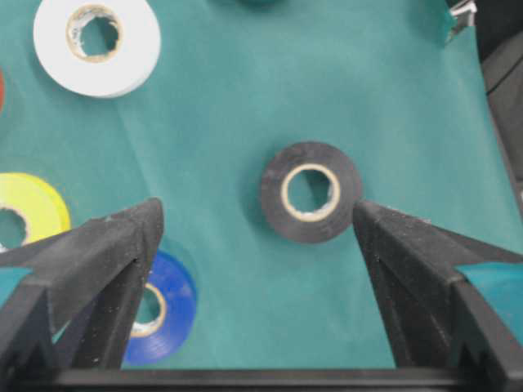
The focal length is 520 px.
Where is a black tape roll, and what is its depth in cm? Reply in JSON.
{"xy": [320, 224], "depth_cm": 33.1}
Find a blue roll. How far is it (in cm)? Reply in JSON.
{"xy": [157, 339], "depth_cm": 33.8}
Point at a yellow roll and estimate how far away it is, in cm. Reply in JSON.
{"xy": [26, 195], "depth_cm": 33.4}
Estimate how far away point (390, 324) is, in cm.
13.6
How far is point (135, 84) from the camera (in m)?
0.338
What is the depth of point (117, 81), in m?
0.329
